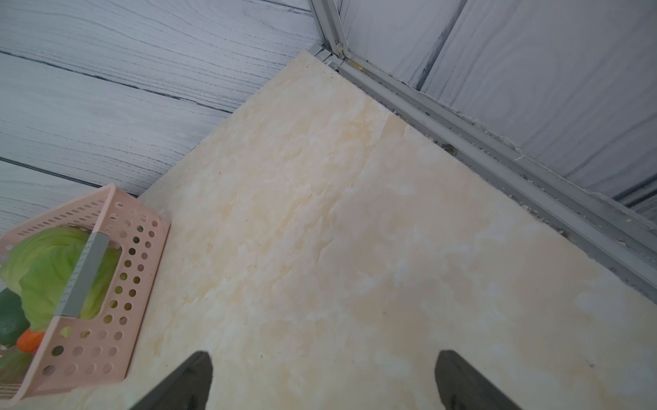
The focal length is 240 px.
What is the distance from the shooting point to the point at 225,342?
21.5 centimetres

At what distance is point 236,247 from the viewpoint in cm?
26.1

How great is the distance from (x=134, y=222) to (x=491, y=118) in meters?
0.415

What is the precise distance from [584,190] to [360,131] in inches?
7.93

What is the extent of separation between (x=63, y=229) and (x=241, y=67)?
32.1 centimetres

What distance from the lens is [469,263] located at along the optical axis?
16.9cm

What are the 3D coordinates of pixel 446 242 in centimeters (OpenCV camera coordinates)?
(9.0, 2.7, 18.1)

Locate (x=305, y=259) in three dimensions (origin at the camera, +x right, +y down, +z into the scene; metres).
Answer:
(-0.022, 0.048, 0.222)

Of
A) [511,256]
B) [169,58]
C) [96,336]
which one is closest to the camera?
[511,256]

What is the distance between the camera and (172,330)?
243 mm

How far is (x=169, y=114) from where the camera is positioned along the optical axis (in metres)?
0.365

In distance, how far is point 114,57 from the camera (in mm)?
303

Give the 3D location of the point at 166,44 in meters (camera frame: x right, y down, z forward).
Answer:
(-0.214, -0.197, 0.315)

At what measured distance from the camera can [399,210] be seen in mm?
207

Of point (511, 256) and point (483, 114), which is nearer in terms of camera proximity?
point (511, 256)

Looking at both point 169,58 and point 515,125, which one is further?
point 169,58

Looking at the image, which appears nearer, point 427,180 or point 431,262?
point 431,262

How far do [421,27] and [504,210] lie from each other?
198 millimetres

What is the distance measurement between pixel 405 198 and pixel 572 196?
142 millimetres

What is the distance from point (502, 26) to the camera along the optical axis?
0.642ft

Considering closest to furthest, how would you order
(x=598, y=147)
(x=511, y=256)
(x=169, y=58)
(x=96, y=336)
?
(x=511, y=256)
(x=598, y=147)
(x=96, y=336)
(x=169, y=58)

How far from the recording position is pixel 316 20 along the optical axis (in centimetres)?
36.5

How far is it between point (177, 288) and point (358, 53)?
39.4 cm
